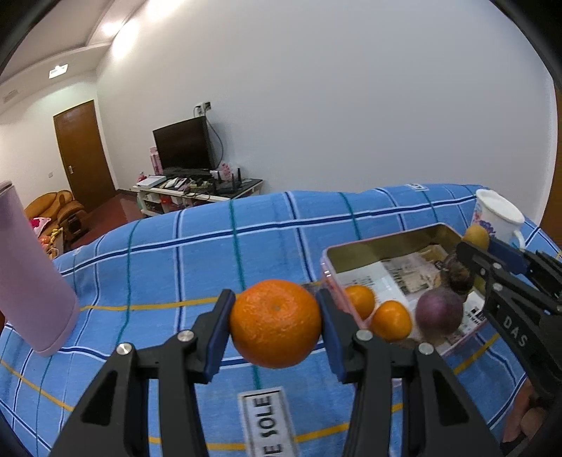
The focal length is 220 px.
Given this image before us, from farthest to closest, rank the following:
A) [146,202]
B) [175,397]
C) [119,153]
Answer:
1. [119,153]
2. [146,202]
3. [175,397]

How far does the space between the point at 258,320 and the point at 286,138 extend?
138.3cm

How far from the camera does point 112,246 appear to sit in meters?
0.257

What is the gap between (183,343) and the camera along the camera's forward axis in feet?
0.226

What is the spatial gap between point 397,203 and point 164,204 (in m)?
2.043

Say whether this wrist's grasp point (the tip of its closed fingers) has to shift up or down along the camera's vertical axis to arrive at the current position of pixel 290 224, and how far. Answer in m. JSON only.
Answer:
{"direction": "up", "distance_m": 0.056}

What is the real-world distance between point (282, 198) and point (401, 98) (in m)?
1.070

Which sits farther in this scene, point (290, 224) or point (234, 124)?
point (234, 124)

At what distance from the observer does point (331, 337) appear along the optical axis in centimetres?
8.3

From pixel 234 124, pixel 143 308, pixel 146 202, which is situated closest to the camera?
pixel 143 308

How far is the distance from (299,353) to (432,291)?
0.497 ft

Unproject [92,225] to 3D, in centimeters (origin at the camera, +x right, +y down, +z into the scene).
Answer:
(-281.5, -23.9, 242.4)

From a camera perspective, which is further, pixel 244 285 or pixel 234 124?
pixel 234 124

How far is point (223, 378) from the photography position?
15.7 cm

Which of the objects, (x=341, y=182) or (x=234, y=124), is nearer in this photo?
(x=341, y=182)

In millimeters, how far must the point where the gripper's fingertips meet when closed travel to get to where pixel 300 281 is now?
121

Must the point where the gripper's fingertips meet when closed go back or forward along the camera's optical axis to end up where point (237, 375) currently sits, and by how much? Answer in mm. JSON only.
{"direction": "forward", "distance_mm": 29}

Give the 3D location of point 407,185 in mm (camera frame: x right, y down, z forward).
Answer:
(227, -94, 309)

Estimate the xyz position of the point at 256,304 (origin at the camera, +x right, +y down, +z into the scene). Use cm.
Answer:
(-0.8, 3.0, 9.6)

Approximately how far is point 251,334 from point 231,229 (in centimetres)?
19.4

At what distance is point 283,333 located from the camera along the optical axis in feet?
0.284

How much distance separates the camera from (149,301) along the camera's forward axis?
0.227 metres

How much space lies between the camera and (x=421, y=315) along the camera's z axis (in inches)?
6.01

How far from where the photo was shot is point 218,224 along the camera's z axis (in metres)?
0.272

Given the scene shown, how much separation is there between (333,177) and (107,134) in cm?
390.9

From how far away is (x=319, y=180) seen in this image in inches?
52.49

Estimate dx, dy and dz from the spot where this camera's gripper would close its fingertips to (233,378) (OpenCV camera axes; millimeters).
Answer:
(-35, 84, 26)
